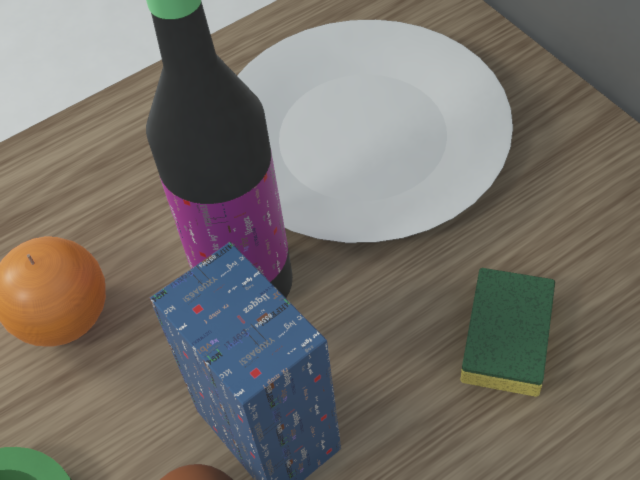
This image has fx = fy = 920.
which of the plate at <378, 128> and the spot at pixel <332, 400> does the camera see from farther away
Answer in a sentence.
Of the plate at <378, 128> and the spot at pixel <332, 400>, the more distant from the viewpoint is the plate at <378, 128>.
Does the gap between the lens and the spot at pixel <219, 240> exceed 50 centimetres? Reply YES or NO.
YES
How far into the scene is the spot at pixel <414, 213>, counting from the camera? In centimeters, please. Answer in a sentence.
The estimated depth of the spot at pixel <414, 213> from the camera is 74.6 centimetres.
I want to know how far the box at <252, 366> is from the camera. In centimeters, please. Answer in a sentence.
The box at <252, 366> sits 51.3 centimetres from the camera.
